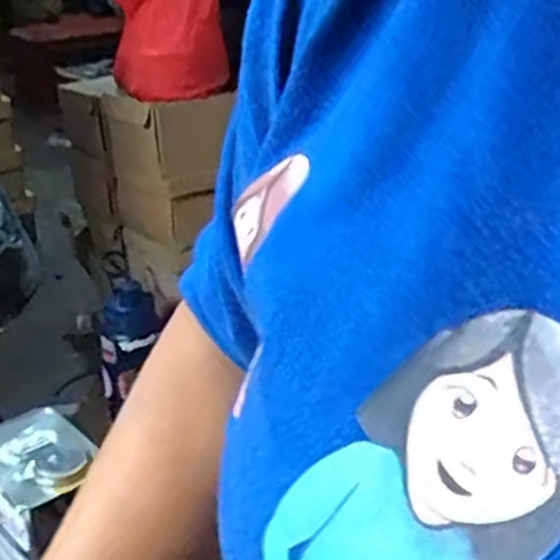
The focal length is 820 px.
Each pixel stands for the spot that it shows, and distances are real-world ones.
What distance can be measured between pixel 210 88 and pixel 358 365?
3.278ft

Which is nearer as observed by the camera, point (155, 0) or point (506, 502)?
point (506, 502)

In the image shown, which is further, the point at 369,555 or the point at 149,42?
the point at 149,42

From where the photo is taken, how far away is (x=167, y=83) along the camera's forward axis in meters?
1.079

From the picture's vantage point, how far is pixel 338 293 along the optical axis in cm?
17.9

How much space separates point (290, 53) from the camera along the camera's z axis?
22.9cm

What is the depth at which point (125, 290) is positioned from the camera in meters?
1.097

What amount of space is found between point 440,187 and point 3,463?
0.771 m

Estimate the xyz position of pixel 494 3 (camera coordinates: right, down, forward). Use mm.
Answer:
(46, -59, 177)

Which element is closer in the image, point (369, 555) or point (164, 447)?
point (369, 555)

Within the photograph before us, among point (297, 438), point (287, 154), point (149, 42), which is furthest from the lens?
point (149, 42)

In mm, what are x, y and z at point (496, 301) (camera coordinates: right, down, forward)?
(42, 4, 160)

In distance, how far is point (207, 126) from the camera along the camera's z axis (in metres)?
1.132

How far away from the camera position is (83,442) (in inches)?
33.92

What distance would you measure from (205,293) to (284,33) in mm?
144

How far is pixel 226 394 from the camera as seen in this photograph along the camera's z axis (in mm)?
374

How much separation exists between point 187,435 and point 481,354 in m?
0.235

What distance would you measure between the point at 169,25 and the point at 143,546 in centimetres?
84.6

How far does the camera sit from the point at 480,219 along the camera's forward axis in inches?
6.57

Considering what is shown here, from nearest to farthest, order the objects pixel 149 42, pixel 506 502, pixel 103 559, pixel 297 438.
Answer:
pixel 506 502
pixel 297 438
pixel 103 559
pixel 149 42

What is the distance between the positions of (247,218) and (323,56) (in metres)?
0.047

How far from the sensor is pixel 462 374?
0.519 feet

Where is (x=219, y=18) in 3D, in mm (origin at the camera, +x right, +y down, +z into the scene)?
(-82, -355, 1106)
